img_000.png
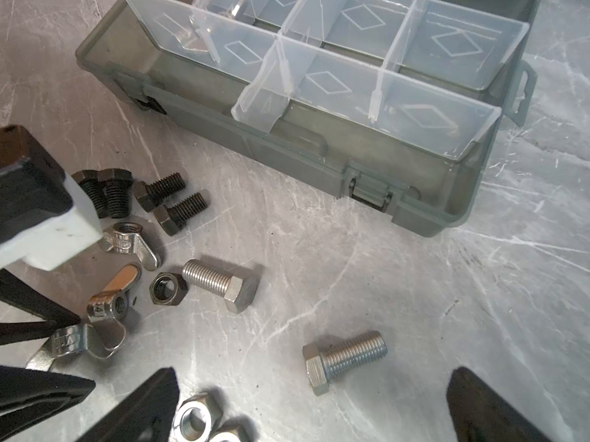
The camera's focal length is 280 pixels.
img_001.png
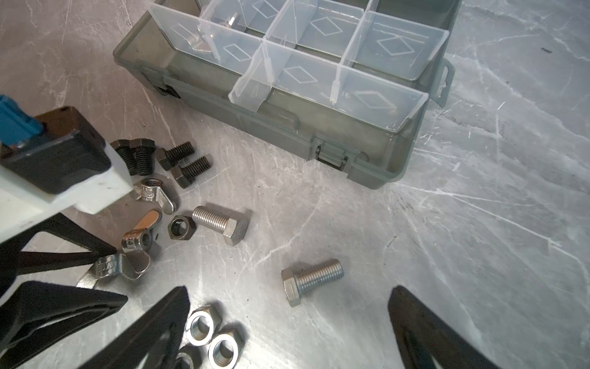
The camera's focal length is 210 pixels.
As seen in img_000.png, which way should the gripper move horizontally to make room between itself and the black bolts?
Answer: right
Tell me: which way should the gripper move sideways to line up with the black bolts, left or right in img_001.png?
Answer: left
